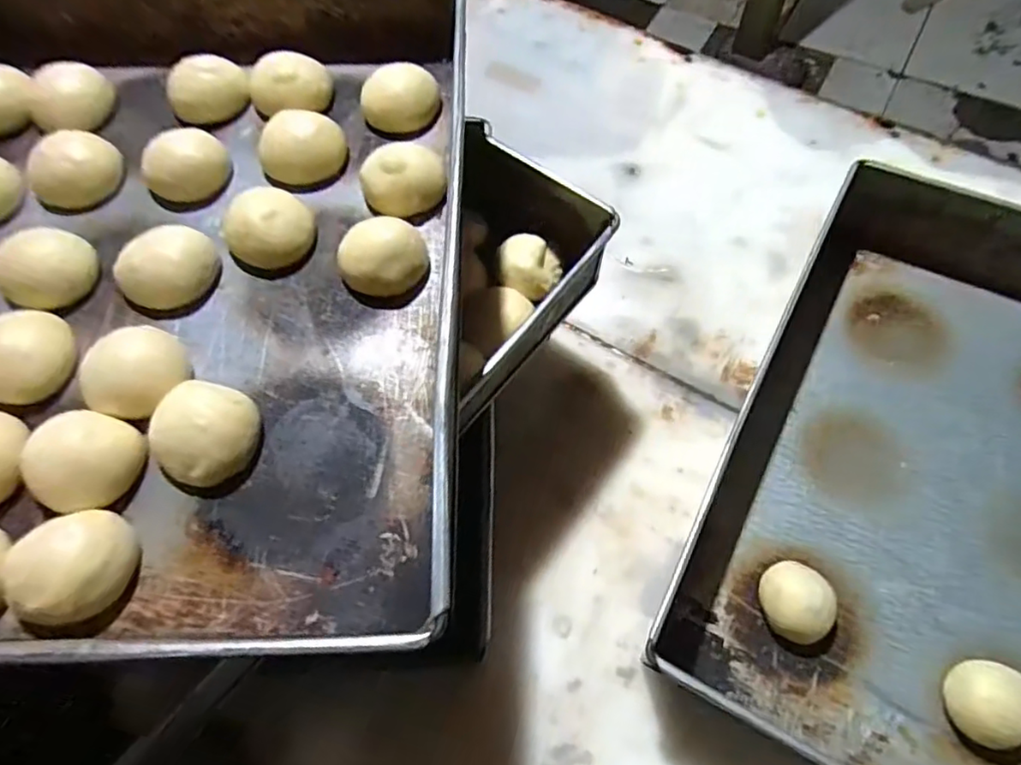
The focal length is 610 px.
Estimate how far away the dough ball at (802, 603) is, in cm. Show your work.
Edge pixels: (797, 561), (797, 645)
Actual size: about 5.2 cm
Size in pixels = 645 - 561 = 84 px
Distance from the camera = focal length * actual size / size in pixels = 610 * 5.2 / 84 = 37.8 cm
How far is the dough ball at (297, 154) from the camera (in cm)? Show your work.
Edge pixels: (257, 149), (348, 149)
Actual size: about 5.4 cm
Size in pixels = 348 - 257 = 91 px
Distance from the camera = focal length * actual size / size in pixels = 610 * 5.4 / 91 = 36.2 cm
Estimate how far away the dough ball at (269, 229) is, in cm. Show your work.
Edge pixels: (221, 229), (316, 229)
Actual size: about 5.4 cm
Size in pixels = 316 - 221 = 95 px
Distance from the camera = focal length * actual size / size in pixels = 610 * 5.4 / 95 = 34.7 cm
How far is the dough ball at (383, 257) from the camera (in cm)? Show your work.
Edge pixels: (336, 257), (429, 257)
Actual size: about 5.0 cm
Size in pixels = 429 - 336 = 93 px
Distance from the camera = focal length * actual size / size in pixels = 610 * 5.0 / 93 = 32.8 cm
